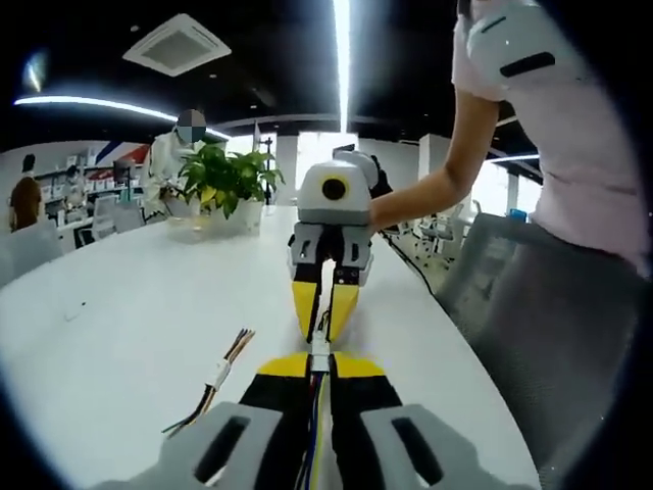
Camera-wise, the point at (223, 385) or the point at (356, 129), which is closer?

The point at (223, 385), I think.

which is deeper the point at (423, 199) or the point at (201, 89)

My answer is the point at (201, 89).

From the camera, how far is the point at (484, 189)?

Somewhere near 4.0 meters.

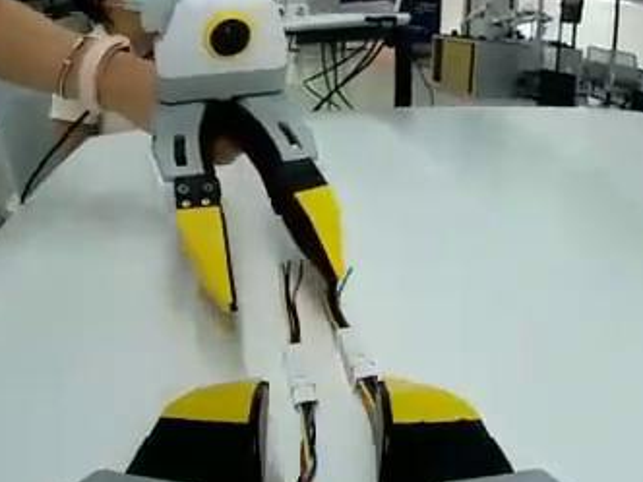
Camera-wise, the point at (461, 47) or the point at (436, 469), which is closer?

The point at (436, 469), I think.

which is deeper the point at (281, 347) or the point at (514, 239)

My answer is the point at (514, 239).

From the camera, how far is the point at (471, 246)?

Somewhere near 0.3 meters.

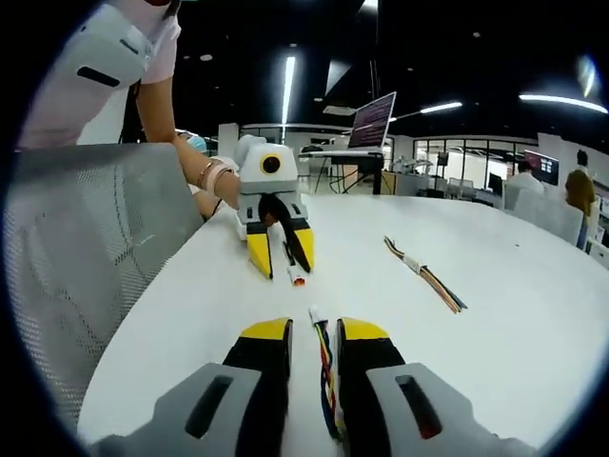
Camera-wise, the point at (456, 269) or the point at (268, 73), which is closer?

The point at (456, 269), I think.

which is deeper the point at (382, 311) or the point at (335, 129)

My answer is the point at (335, 129).

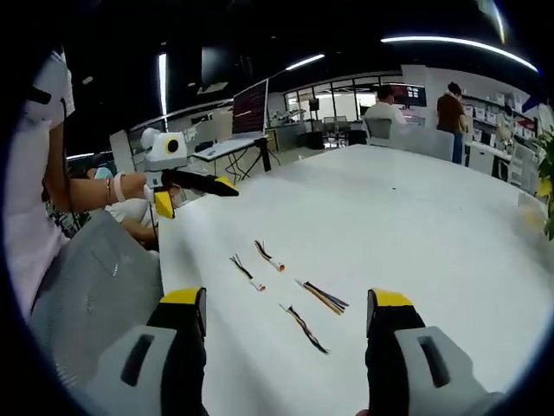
Camera-wise, the point at (341, 355) or the point at (224, 115), which is closer?

The point at (341, 355), I think.

which is deeper the point at (272, 211) or the point at (361, 347)

My answer is the point at (272, 211).

